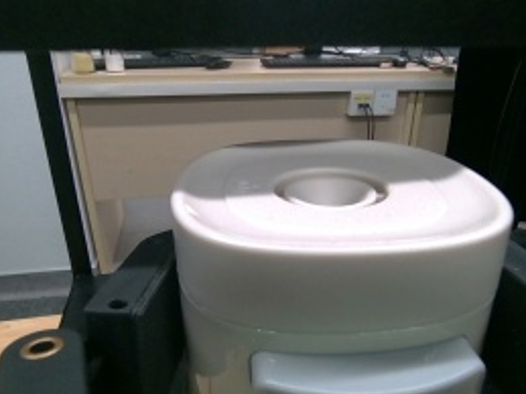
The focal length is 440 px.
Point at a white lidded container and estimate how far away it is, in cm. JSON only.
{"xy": [340, 293], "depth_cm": 6.4}
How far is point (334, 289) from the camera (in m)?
0.064
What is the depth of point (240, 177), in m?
0.086
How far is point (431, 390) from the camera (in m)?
0.063
